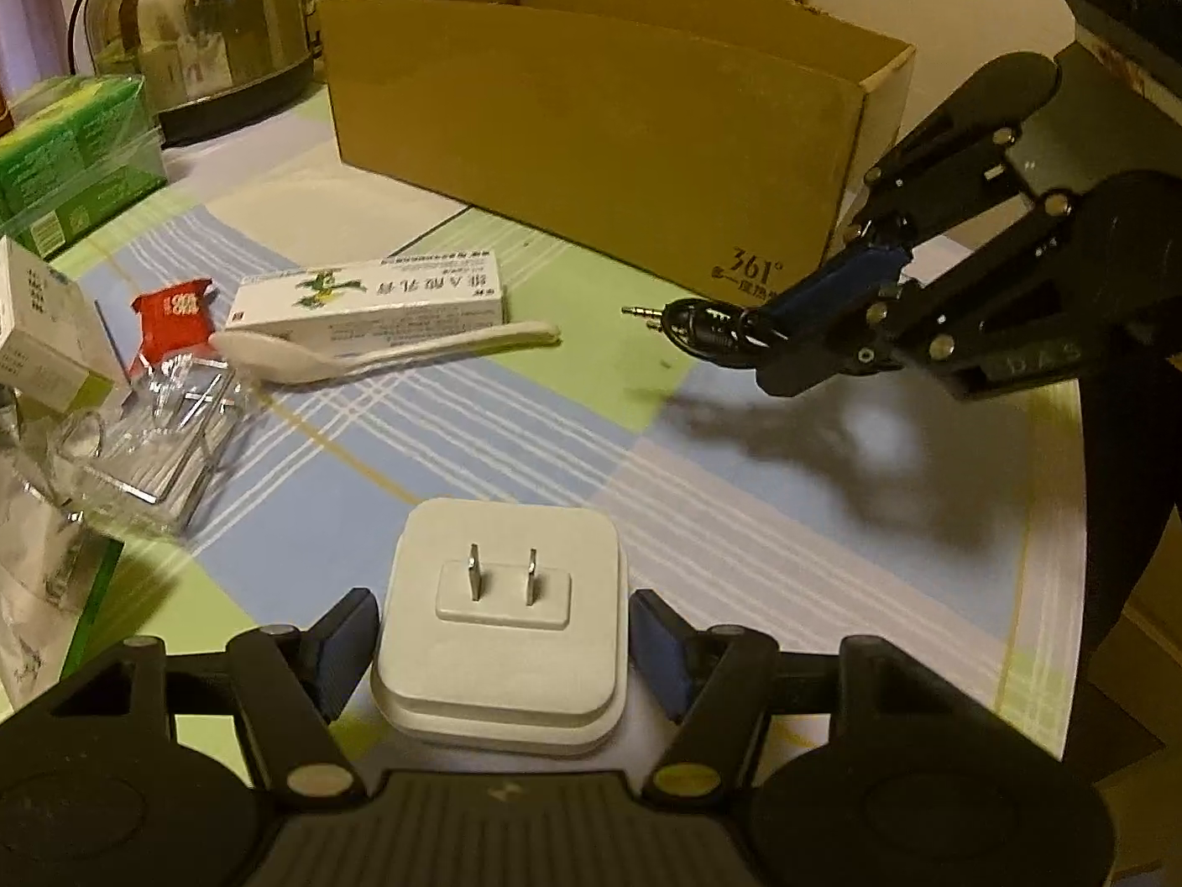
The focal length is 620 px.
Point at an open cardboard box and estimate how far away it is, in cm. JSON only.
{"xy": [601, 142], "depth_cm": 25.9}
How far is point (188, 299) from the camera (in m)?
0.255
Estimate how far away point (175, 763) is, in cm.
5.6
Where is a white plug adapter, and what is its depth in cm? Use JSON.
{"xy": [504, 646], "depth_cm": 12.5}
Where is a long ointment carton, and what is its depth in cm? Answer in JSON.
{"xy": [366, 301], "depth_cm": 24.2}
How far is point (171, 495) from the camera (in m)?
0.182
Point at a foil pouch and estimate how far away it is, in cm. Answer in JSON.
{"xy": [5, 520], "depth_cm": 13.3}
